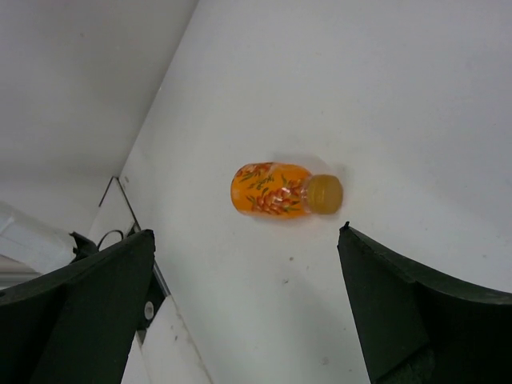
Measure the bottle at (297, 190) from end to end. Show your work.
Actual span ~ 12.0 cm
Endpoints: (231, 190), (342, 190)
Span in pixels = 342 - 231 = 111 px
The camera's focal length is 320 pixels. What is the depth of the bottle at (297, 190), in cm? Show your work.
Distance = focal length * actual span / span in pixels = 320 * 12.0 / 111 = 34.6 cm
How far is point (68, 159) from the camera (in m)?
0.70
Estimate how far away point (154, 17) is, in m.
0.64
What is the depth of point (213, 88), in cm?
54.5
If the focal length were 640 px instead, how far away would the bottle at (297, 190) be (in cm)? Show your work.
Distance = focal length * actual span / span in pixels = 640 * 12.0 / 111 = 69.2 cm
